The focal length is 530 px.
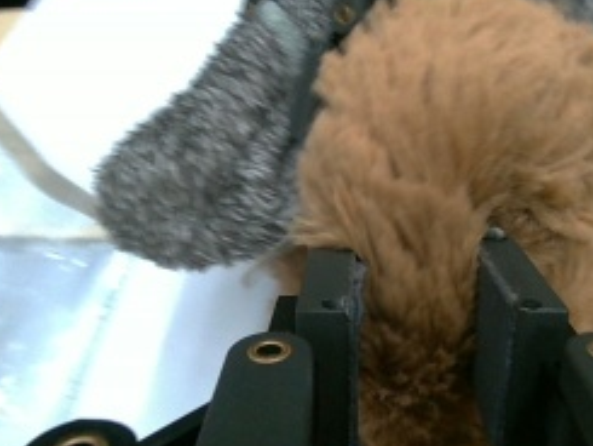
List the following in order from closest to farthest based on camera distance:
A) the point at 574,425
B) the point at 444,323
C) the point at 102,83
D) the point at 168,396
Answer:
the point at 574,425 < the point at 444,323 < the point at 168,396 < the point at 102,83

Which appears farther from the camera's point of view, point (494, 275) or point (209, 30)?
point (209, 30)

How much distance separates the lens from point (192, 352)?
0.265 m

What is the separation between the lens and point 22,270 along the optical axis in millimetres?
322

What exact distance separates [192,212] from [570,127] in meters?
0.102

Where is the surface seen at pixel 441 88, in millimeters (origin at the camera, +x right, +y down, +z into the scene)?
(27, -25, 94)

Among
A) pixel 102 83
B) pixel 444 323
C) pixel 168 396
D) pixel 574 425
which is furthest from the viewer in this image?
pixel 102 83

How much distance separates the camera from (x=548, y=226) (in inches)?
3.87

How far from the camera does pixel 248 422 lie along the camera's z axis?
58 mm

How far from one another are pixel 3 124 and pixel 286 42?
4.96 inches

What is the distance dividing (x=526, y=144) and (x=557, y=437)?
5.3 cm

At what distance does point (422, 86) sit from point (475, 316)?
0.043 meters

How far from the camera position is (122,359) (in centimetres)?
27.4

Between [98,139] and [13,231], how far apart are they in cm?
7.8

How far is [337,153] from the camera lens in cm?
9.5

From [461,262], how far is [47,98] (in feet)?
1.289

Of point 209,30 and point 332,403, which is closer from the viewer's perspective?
point 332,403

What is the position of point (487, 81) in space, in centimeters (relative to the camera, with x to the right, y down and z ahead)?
(3.6, -2.6, 9.5)

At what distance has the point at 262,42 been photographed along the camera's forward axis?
158 mm

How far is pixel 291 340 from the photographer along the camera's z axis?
0.241ft

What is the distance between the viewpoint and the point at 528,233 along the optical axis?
0.099 meters

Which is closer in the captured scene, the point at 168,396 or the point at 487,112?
the point at 487,112

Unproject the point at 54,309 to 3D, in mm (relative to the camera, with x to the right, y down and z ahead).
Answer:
(-130, 47, 301)
